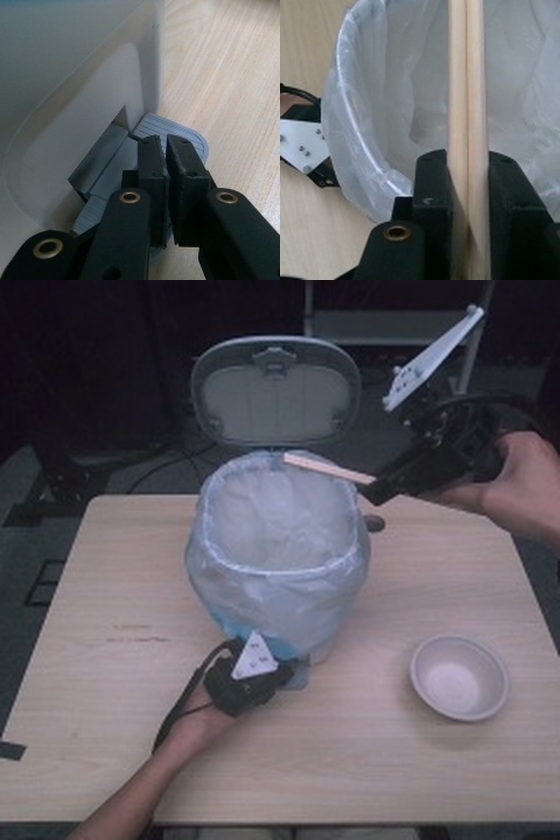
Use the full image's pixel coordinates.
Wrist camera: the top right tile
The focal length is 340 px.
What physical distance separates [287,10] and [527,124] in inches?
16.02

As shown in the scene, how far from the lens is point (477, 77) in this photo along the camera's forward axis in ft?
0.342

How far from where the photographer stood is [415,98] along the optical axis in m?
0.382

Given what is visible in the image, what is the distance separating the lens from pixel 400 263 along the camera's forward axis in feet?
0.197

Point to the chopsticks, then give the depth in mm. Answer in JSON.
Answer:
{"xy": [466, 82], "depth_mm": 107}

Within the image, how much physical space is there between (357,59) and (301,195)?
25.4 centimetres

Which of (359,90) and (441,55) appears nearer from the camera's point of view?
(359,90)

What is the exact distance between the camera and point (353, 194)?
0.932 feet

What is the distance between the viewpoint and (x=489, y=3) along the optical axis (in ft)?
0.980

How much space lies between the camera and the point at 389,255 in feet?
0.203

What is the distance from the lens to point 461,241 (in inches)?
3.49

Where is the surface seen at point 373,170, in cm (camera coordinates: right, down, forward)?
(-2.7, 1.8, 19.8)

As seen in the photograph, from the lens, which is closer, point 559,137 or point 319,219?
point 559,137

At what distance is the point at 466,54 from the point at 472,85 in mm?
13

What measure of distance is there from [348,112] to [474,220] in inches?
5.43

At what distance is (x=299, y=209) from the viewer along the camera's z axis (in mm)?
425

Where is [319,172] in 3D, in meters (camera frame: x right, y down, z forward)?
(-0.107, 0.035, 0.369)

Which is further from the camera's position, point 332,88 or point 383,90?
point 383,90
